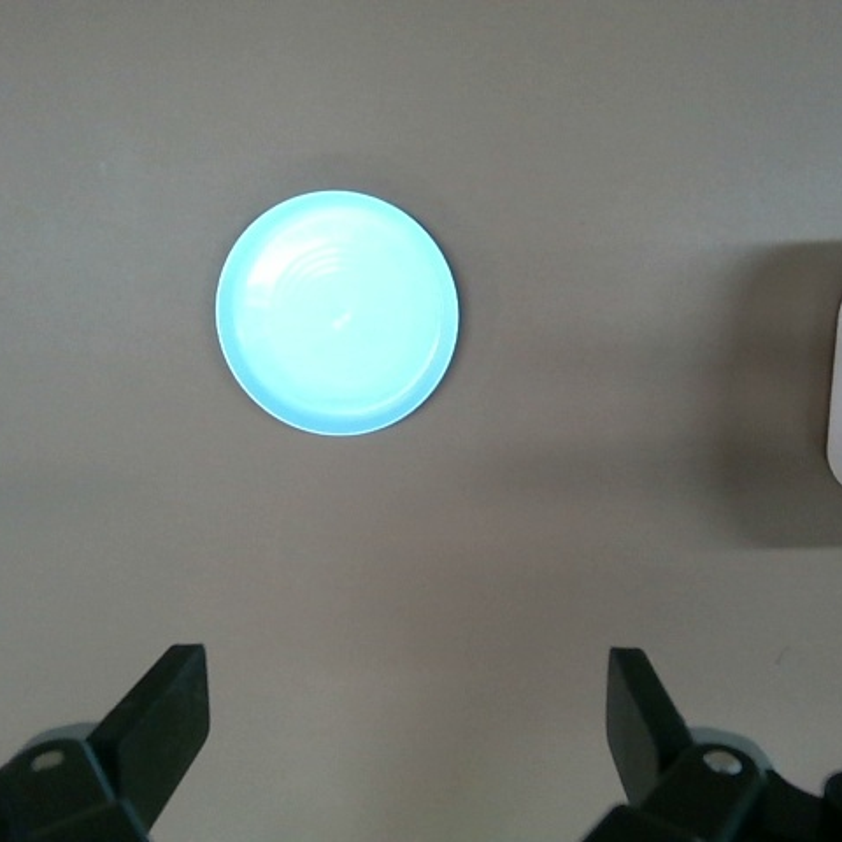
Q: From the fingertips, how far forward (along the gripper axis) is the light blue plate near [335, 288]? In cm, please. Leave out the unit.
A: 37.6
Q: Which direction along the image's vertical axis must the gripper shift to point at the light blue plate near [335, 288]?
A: up
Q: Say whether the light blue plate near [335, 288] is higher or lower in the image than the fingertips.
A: higher
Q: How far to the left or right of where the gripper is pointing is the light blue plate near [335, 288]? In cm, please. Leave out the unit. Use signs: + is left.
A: 7.8
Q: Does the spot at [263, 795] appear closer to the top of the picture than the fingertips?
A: no
